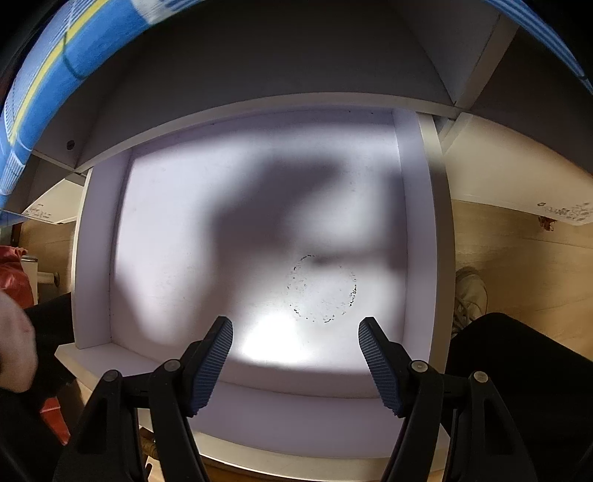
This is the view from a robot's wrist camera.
Point x=304, y=266 has a depth from the camera of 24 centimetres.
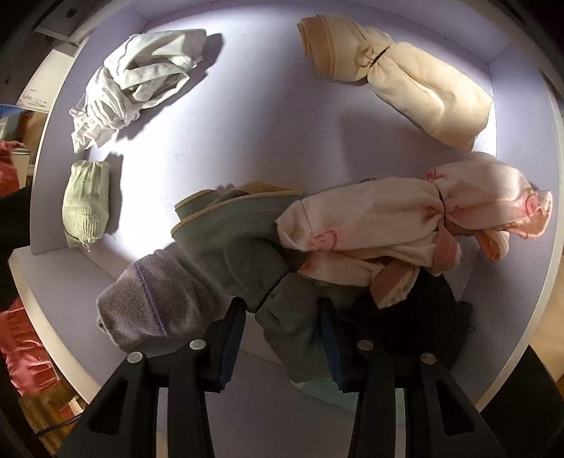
Point x=165, y=340 has a depth from the camera of 30 centimetres.
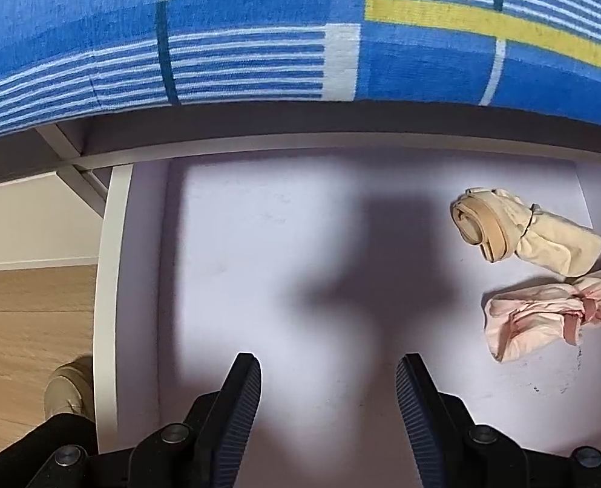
Point x=150, y=296 has a depth from the camera of 28 centimetres.
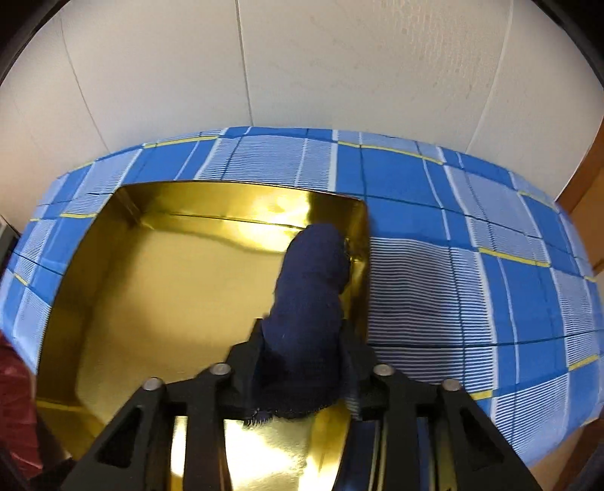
Point x=404, y=353 has a depth from the camera of 17 centimetres.
